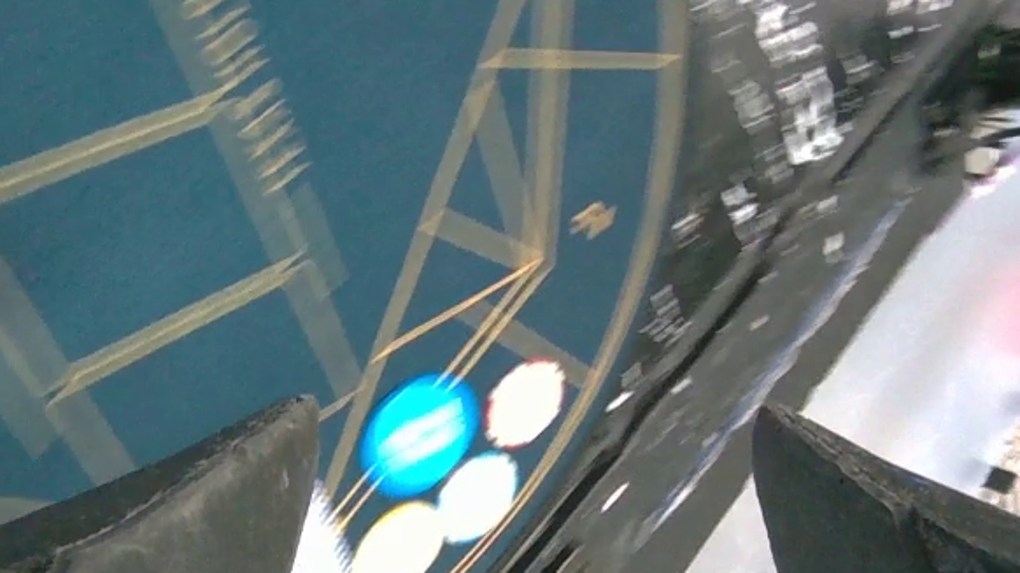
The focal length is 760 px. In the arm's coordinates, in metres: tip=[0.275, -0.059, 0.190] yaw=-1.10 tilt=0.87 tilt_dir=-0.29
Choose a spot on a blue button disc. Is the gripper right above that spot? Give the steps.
Blue button disc: at (417, 433)
Going straight down, the gripper lands at: (242, 270)
Gap right in the image ≈ 0.067 m
Gap up in the image ≈ -0.082 m
Image right, in the arm's axes = (cos(yaw), sin(yaw)) = (cos(-1.10), sin(-1.10)) = (0.454, -0.891)
Image up, in the arm's axes = (-sin(yaw), cos(yaw)) = (0.891, 0.454)
Move = gap right × image right + gap up × image up = 0.067 × (0.454, -0.891) + (-0.082) × (0.891, 0.454) = (-0.043, -0.097) m
Goal = tip + move = (0.275, -0.059) + (-0.043, -0.097) = (0.232, -0.156) m
Distance to move = √((-0.043)² + (-0.097)²) = 0.106 m
Lined up (within 0.02 m)? 0.106 ≥ 0.02, so no
